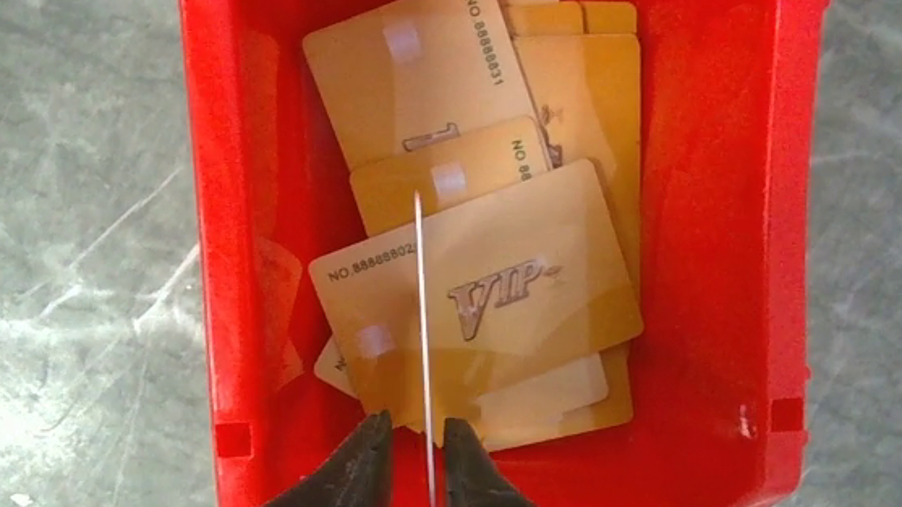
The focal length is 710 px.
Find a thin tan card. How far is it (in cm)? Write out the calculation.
Pixel: (412, 65)
Opposite edges: (324, 103), (509, 40)
Size in the image = sqrt((509 - 324)^2 + (103 - 40)^2) = 195 px
Actual size: about 5.4 cm
Distance from the camera = focal length * actual size / size in the image = 710 * 5.4 / 195 = 19.7 cm
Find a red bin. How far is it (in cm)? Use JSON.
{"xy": [664, 481], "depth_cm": 19.3}
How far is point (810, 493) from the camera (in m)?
0.234
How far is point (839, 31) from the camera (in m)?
0.208
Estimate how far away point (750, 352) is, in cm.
14.9
